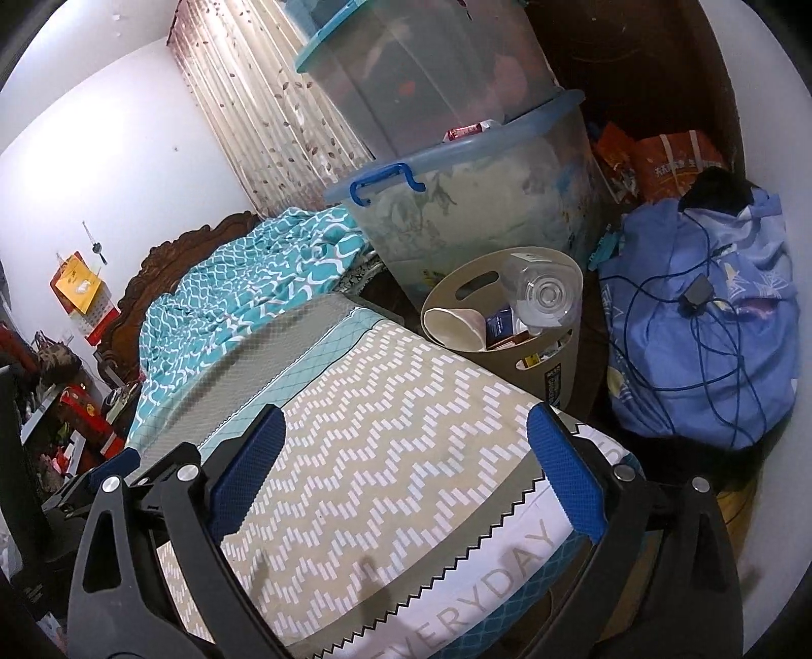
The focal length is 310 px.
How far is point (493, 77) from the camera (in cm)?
34.3
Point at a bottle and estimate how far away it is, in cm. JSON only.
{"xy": [543, 294], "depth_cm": 26.1}
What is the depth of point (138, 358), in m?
1.655
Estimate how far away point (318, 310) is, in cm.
57.2
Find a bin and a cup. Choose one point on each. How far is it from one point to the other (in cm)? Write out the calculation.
Bin: pixel (553, 365), depth ≈ 32.7 cm
Cup: pixel (454, 325), depth ≈ 37.5 cm
Gap across the image ≈ 11.9 cm
Depth gap = 37.5 - 32.7 = 4.8 cm
Distance = √(gap across the image² + depth gap²) = √(11.9² + 4.8²) = 12.8 cm
